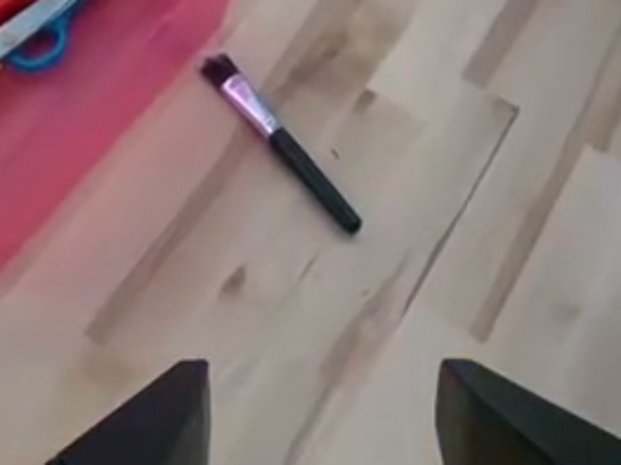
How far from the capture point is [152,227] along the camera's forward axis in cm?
40.5

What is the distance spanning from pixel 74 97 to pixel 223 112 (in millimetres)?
86

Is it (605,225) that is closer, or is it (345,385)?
(345,385)

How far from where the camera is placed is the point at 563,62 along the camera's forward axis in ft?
1.675

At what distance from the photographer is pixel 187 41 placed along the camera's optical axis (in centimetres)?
43.6

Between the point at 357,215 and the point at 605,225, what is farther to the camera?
the point at 605,225

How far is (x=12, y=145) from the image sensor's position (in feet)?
1.355

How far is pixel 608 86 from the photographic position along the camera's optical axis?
1.661 ft

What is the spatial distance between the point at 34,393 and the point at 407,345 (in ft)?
0.613

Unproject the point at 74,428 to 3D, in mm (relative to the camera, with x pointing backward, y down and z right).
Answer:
(-349, 92, -111)

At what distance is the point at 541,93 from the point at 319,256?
0.627 ft

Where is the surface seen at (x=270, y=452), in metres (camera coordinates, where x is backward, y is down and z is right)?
(-0.360, 0.104, -0.020)

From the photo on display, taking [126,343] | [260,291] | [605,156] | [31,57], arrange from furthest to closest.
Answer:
[605,156] → [31,57] → [260,291] → [126,343]

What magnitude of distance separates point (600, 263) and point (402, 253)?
0.377 feet

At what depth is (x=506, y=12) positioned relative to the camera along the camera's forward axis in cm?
52.4

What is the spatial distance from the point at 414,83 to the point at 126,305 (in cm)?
22.6

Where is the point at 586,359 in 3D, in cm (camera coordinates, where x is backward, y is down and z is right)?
(-41.1, 6.8, 14.5)

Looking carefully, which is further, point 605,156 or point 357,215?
point 605,156

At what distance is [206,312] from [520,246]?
18.1 cm

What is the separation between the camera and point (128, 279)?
1.276ft

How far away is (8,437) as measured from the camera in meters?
0.342

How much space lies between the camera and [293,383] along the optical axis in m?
0.378

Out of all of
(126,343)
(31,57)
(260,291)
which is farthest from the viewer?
(31,57)
